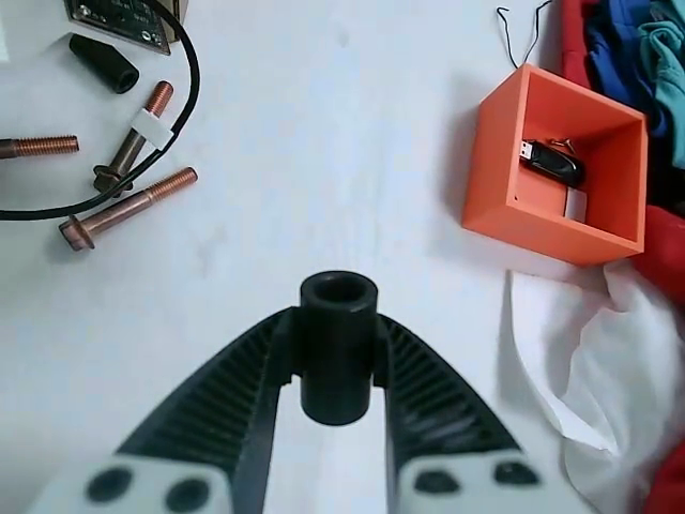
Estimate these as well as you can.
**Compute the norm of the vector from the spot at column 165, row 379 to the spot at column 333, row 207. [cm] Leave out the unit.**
13.6

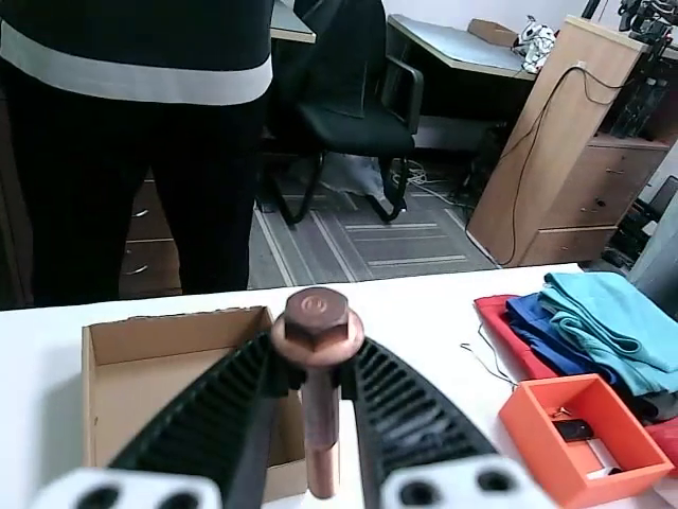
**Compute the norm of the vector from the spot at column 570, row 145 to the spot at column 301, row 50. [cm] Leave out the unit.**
94.7

